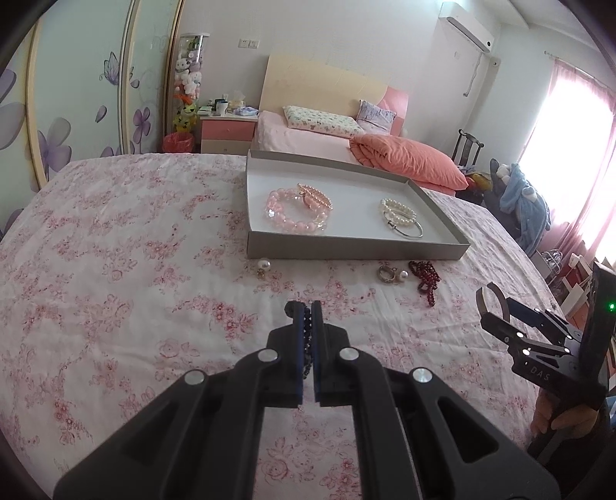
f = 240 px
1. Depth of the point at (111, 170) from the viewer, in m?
0.28 m
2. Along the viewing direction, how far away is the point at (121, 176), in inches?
11 in
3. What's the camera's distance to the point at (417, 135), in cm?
237 cm
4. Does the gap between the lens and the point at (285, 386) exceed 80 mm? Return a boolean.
False
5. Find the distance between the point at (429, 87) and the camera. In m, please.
1.92 m
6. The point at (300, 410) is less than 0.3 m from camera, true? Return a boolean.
True
